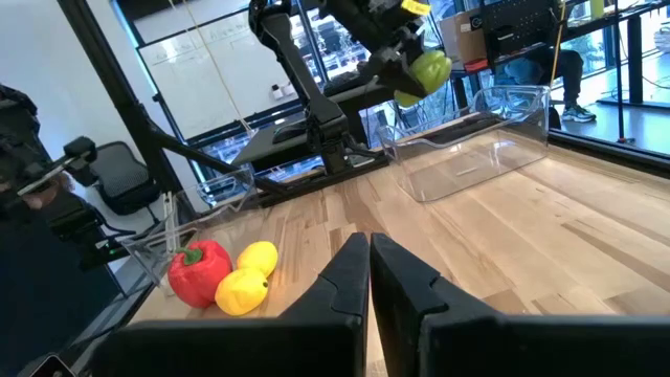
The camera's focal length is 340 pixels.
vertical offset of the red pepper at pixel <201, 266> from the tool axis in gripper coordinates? 0.189 metres down
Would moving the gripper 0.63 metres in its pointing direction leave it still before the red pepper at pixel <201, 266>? No
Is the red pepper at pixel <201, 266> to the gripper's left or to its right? Left
